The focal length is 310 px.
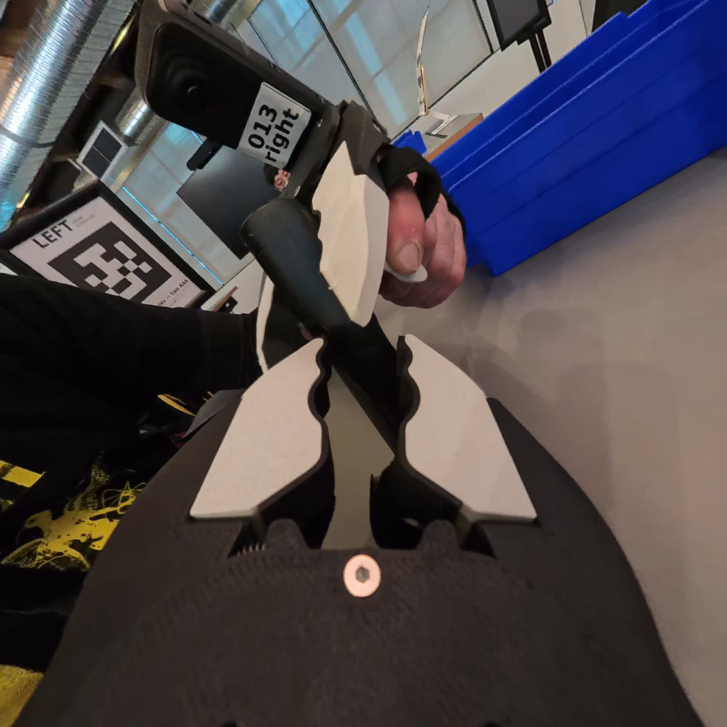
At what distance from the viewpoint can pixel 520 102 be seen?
0.376 metres

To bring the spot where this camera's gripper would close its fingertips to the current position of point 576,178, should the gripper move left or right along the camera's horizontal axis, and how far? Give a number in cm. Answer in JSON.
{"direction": "right", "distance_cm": 17.5}

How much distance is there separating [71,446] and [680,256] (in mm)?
513

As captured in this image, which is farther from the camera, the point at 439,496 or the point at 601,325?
the point at 601,325

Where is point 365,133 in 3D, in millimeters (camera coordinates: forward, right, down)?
(125, 1, -94)

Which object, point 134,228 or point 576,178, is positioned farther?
point 134,228

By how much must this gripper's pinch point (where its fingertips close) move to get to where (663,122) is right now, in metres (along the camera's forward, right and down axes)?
(0.084, 0.225, -0.172)

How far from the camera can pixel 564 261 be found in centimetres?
26.3

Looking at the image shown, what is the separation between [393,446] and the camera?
0.469ft

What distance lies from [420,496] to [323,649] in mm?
34

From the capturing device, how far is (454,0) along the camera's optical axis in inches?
138.52

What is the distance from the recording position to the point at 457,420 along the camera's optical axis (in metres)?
0.085

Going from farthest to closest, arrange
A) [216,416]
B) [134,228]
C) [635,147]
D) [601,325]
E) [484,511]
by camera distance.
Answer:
1. [134,228]
2. [635,147]
3. [601,325]
4. [216,416]
5. [484,511]

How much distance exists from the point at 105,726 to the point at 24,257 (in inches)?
33.22

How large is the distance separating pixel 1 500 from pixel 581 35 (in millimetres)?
5859

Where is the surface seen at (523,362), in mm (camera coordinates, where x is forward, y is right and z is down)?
(215, 113, -1)

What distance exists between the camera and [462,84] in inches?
152.76

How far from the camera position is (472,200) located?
26.0cm

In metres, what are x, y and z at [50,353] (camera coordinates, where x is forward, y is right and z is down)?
(0.313, -0.322, -0.010)

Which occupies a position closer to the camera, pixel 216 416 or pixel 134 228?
pixel 216 416

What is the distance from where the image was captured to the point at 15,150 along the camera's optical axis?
272.3 cm

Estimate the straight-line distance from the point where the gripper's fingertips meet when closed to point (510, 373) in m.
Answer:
0.126

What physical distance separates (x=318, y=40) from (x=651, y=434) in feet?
17.756

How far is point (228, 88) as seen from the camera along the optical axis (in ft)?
0.506

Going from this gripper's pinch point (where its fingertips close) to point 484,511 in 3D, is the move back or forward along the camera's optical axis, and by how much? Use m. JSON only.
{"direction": "back", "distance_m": 0.081}

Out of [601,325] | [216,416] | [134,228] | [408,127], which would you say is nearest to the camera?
[216,416]

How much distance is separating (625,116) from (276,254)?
287 mm
